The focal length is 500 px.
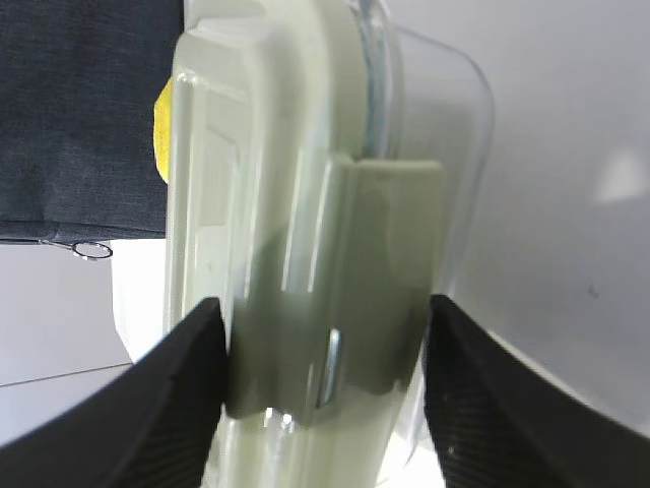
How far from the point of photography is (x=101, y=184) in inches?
13.28

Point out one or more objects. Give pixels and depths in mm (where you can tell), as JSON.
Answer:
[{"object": "lemon", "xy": [160, 127], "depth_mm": 257}, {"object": "lunch box", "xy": [305, 254]}]

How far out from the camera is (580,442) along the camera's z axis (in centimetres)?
6.5

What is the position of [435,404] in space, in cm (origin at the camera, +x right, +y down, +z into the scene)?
(2.4, 3.9, 10.9)

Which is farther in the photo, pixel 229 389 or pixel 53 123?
pixel 53 123

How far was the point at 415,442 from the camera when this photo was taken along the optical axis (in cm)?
15.4

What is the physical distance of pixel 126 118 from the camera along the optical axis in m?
0.336

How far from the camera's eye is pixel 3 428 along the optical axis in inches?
40.12

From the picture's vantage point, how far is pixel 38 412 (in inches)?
41.19

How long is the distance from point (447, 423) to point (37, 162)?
0.309 metres

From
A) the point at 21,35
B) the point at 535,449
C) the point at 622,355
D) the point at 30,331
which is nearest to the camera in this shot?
the point at 535,449

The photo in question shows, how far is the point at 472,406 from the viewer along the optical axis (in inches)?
3.41

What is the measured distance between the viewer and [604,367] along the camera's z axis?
99 mm

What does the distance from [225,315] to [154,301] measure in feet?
1.403

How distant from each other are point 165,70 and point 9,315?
830 millimetres

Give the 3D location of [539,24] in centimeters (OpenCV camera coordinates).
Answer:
(4.6, -4.3, 10.8)

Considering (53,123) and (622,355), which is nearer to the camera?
(622,355)

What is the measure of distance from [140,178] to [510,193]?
287 mm
